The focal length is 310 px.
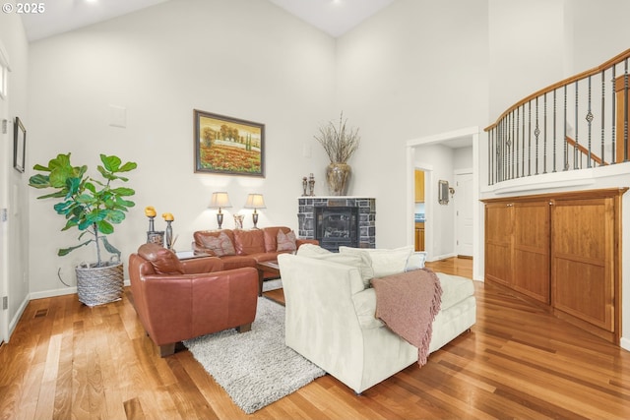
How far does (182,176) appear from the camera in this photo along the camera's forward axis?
481 cm

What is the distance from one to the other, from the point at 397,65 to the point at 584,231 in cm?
433

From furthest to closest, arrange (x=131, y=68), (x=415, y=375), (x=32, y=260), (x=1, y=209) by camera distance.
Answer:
(x=131, y=68) > (x=32, y=260) > (x=1, y=209) > (x=415, y=375)

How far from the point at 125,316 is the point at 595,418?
12.3ft

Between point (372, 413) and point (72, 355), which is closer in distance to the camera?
point (372, 413)

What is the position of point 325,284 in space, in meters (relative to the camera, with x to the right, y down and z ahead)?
(0.07, 0.47, 1.94)

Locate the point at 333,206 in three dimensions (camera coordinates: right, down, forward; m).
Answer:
(0.36, -0.08, 6.10)

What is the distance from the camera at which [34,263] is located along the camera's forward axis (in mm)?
3760

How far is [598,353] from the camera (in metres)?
2.32

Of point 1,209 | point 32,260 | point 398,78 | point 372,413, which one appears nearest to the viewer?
point 372,413

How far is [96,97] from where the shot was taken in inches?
164

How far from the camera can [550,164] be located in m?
4.61

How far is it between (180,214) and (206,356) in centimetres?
304

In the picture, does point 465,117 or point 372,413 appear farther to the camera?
point 465,117

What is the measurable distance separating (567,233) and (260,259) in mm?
3595

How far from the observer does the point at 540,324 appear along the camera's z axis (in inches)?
115

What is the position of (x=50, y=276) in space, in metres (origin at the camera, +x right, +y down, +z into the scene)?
(-3.33, 0.84, 3.86)

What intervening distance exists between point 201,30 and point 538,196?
542 cm

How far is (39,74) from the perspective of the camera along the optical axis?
3.79 metres

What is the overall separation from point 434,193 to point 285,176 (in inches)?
130

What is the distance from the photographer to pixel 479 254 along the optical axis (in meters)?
4.65

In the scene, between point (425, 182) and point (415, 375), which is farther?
point (425, 182)

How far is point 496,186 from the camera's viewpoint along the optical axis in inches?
163
